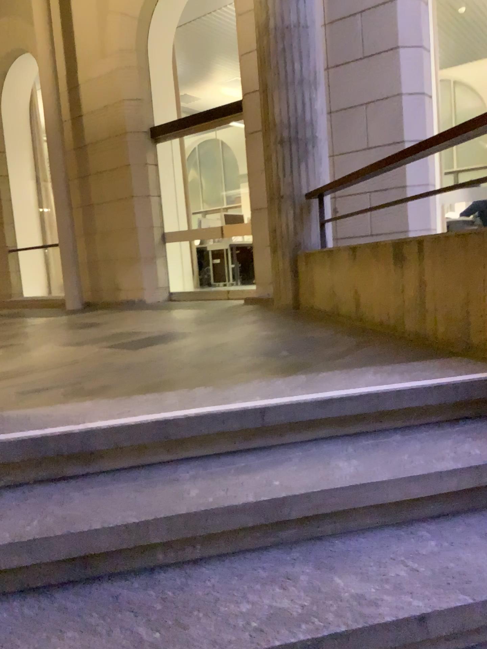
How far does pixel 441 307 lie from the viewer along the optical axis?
240 centimetres

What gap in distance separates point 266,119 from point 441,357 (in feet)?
9.71

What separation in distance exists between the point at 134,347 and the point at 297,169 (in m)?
2.13

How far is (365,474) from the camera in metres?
1.50

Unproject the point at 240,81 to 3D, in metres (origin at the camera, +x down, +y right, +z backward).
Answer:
(-2.01, -0.01, -4.60)

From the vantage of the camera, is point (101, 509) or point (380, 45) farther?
point (380, 45)

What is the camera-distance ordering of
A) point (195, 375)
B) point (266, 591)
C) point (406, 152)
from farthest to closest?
point (406, 152)
point (195, 375)
point (266, 591)

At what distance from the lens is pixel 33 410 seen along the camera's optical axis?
1.78 metres

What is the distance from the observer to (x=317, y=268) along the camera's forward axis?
13.0ft

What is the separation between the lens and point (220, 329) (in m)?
3.54

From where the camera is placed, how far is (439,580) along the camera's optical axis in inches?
49.4

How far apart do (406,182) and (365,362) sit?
3.04m

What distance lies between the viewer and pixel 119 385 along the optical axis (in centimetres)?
211

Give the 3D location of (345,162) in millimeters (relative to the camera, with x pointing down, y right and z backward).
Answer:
(-1429, 945, -4980)

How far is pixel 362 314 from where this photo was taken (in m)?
3.22

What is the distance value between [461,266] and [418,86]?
3.06m

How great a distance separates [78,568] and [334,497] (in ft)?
2.25

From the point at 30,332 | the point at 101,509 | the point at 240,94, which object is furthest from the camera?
the point at 240,94

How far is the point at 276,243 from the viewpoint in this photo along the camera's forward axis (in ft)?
15.0

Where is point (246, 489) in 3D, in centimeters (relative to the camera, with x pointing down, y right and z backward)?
(46, 1, -145)

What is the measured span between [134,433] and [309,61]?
12.1 feet

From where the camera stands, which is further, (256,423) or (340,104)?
(340,104)

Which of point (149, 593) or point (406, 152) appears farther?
point (406, 152)
